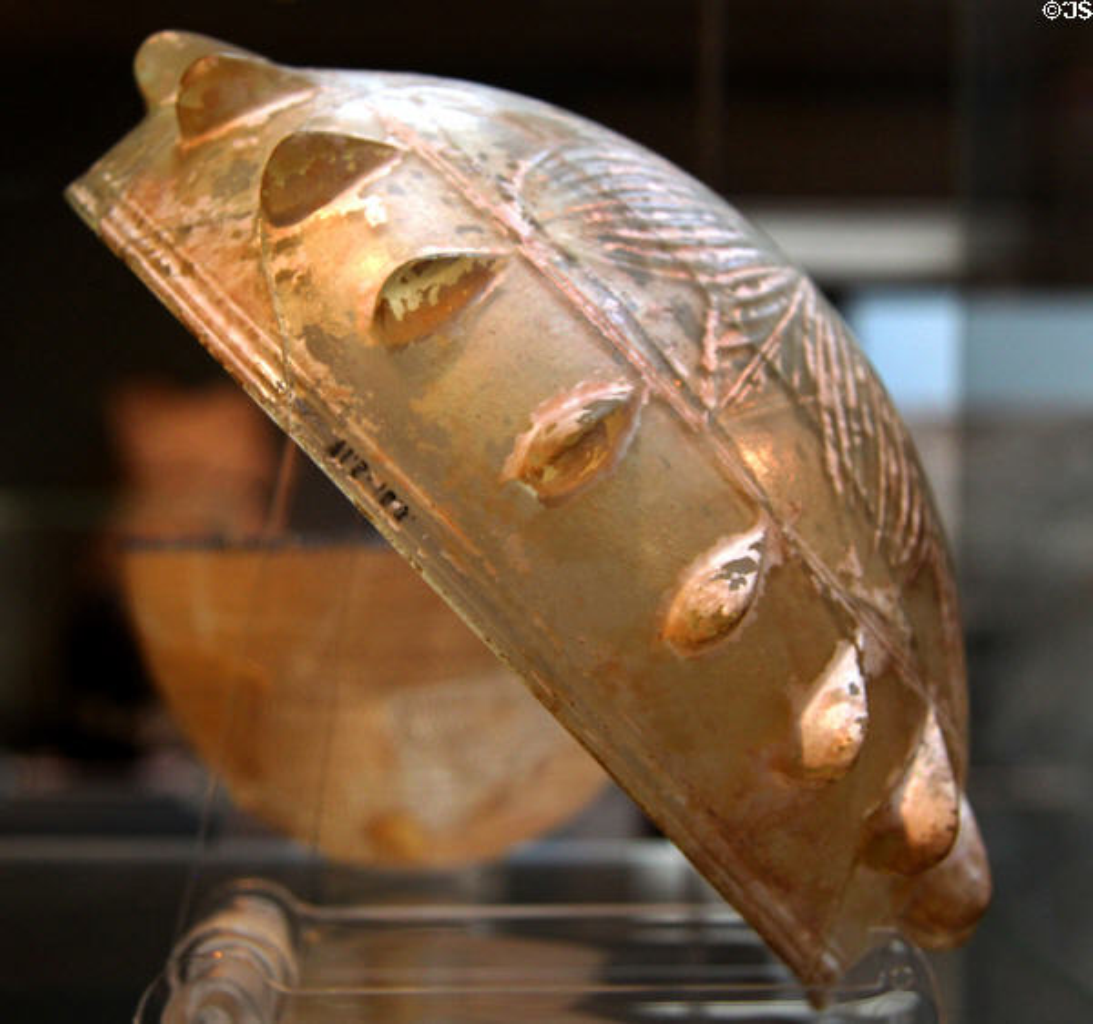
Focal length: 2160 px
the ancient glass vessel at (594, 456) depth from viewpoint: 31.0 centimetres
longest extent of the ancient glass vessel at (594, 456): 17.5 centimetres
